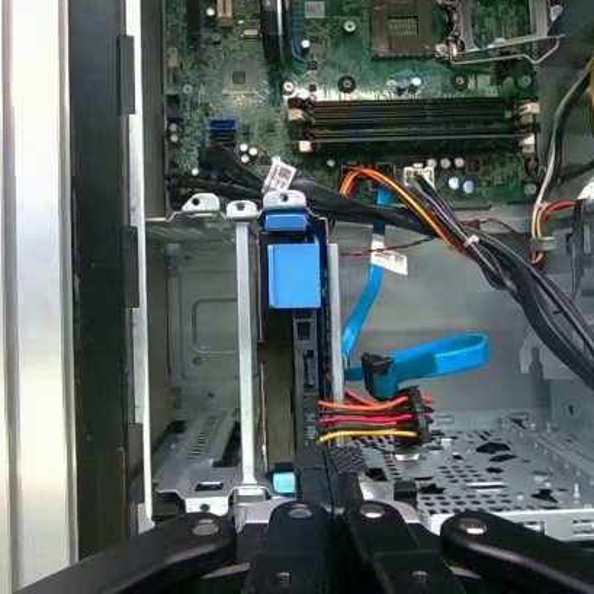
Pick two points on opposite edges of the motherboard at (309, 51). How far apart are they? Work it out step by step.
Actual size ≈ 24.2 cm
Opposite edges: (167, 51), (543, 51)
Apparent size = 543 - 167 = 376 px
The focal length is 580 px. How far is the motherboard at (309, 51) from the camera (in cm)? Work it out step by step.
Distance = focal length × actual size / apparent size = 580 × 24.2 / 376 = 37.3 cm
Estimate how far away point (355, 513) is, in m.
0.12
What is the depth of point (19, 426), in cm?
39.0
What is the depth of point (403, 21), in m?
0.38
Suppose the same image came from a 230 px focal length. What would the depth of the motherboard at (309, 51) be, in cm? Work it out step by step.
Distance = focal length × actual size / apparent size = 230 × 24.2 / 376 = 14.8 cm
